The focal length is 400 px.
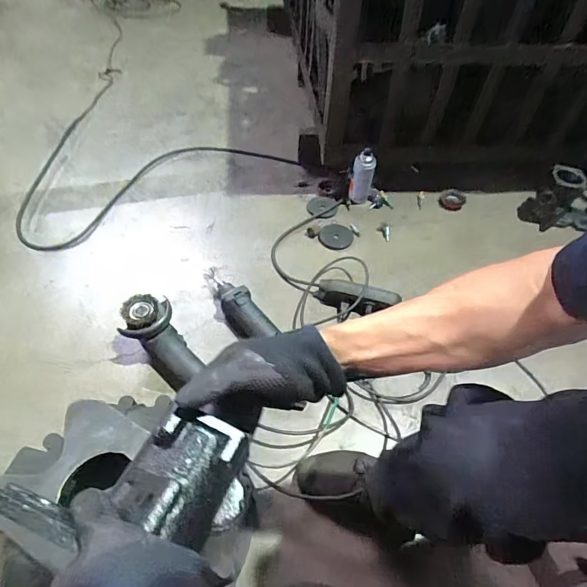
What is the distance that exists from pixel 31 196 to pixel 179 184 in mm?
389

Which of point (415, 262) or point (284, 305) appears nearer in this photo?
point (284, 305)

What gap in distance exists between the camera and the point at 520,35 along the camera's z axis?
874mm

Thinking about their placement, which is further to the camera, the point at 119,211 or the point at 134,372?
the point at 119,211

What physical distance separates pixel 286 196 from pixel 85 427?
0.829 meters

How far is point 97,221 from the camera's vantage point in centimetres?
108.8

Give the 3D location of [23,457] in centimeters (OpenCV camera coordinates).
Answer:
(-37.3, 22.7, 55.2)

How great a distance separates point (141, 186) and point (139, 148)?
0.730ft

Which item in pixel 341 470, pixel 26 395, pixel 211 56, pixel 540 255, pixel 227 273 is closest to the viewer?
pixel 540 255

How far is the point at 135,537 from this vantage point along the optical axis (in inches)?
9.64

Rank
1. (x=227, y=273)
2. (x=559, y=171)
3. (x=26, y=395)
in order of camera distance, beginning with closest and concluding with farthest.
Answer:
(x=26, y=395) < (x=227, y=273) < (x=559, y=171)

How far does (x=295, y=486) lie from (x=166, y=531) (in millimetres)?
407

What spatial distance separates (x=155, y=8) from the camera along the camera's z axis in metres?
2.216

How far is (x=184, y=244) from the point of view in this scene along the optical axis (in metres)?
1.033

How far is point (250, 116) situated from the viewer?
1.442m

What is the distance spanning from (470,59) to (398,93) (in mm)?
177

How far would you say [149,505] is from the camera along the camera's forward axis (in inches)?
10.98

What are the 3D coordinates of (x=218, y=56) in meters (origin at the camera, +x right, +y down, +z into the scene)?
(-0.335, -1.062, 1.849)

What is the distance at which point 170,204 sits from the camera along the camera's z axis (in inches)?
45.01

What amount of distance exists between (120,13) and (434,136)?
1807mm

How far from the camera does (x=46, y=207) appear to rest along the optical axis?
3.608ft

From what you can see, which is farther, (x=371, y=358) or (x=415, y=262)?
(x=415, y=262)

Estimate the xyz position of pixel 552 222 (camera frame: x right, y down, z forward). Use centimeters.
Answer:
(74.9, -20.4, 113.8)
